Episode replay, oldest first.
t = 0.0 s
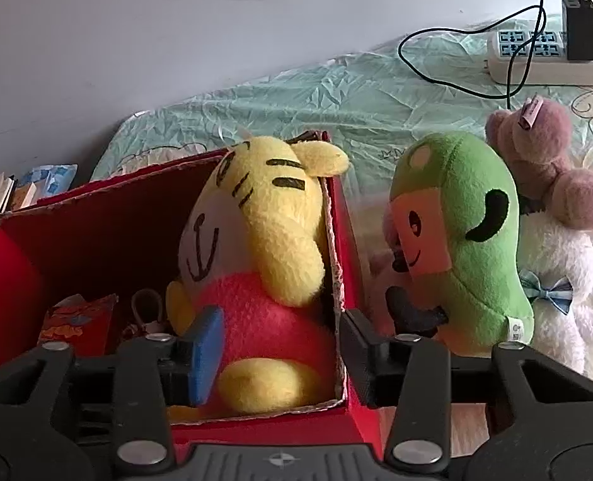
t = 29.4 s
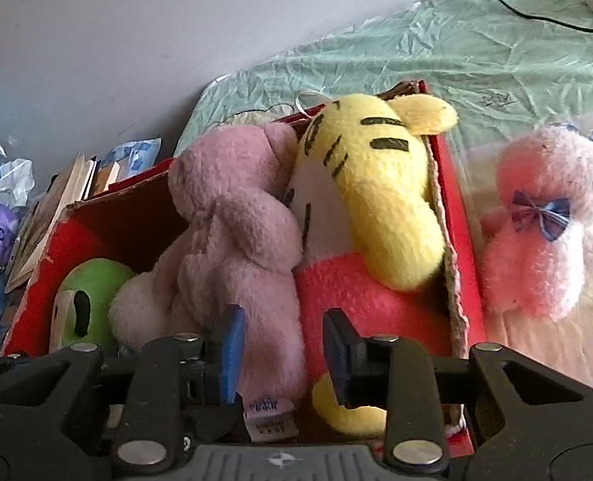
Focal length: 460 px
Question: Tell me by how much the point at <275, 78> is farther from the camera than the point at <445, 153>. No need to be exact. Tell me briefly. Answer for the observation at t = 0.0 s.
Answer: About 42 cm further away.

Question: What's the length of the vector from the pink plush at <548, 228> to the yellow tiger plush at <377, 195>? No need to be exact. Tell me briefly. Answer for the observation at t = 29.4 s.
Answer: Around 14 cm, point to point.

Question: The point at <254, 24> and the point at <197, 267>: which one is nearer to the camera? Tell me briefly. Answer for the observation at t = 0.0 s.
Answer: Going with the point at <197, 267>.

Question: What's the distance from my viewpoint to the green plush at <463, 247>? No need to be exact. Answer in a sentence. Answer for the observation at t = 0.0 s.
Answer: I'd estimate 23 cm.

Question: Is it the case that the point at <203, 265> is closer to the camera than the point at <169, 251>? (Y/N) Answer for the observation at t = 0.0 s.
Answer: Y

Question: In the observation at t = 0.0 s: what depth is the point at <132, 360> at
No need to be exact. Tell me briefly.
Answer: 9 cm, roughly.

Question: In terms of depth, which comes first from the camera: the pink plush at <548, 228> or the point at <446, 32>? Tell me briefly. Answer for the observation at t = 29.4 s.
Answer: The pink plush at <548, 228>, by the look of it.

